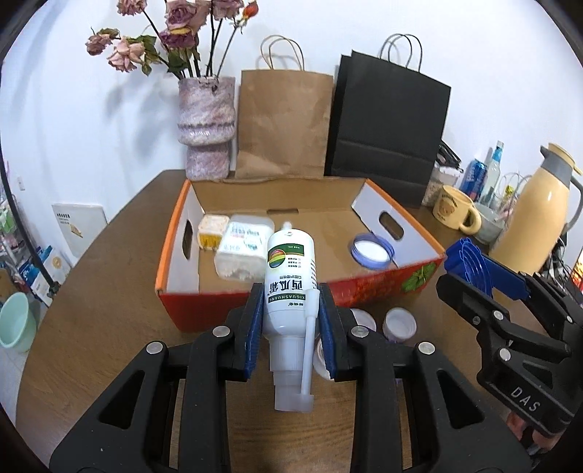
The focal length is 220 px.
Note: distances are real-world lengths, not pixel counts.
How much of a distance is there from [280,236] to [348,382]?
0.527 ft

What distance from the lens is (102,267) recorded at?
0.780 feet

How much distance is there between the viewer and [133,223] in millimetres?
327

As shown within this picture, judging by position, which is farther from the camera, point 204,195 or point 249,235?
point 204,195

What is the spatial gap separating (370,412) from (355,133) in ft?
1.504

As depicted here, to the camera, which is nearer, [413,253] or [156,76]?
[413,253]

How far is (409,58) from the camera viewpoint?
381mm

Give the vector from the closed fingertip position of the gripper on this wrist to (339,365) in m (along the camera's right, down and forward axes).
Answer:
(0.017, 0.011, -0.066)

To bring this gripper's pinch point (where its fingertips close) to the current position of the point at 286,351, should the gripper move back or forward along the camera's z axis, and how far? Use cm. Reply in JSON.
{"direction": "back", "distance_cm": 4.2}

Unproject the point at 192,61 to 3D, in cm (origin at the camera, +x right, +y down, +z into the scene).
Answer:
(-22.2, -38.4, 36.4)

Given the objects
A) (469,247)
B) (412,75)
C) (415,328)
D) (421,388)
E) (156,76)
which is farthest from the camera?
(156,76)

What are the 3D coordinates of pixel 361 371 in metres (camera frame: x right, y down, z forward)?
(0.023, 0.047, 0.061)

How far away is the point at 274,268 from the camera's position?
114 millimetres

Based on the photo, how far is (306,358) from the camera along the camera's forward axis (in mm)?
85

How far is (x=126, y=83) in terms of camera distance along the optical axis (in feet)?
1.281

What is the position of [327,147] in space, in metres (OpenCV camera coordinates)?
(0.083, -0.187, 0.479)

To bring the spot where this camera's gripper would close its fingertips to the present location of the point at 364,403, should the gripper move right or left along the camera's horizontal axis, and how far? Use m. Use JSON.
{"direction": "right", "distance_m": 0.020}

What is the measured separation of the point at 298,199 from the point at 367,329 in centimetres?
33.5

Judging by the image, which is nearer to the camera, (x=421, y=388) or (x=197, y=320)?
(x=421, y=388)

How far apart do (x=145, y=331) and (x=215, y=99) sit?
40.3cm

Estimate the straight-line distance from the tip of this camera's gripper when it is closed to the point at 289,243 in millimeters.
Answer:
30

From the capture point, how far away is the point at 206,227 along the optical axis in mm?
290

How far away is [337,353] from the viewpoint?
6.9cm

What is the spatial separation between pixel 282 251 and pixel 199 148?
40.4 centimetres

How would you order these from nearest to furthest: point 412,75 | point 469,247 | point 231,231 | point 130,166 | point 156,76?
point 469,247
point 231,231
point 412,75
point 156,76
point 130,166

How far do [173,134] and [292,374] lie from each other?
23.87 inches

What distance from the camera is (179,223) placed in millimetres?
240
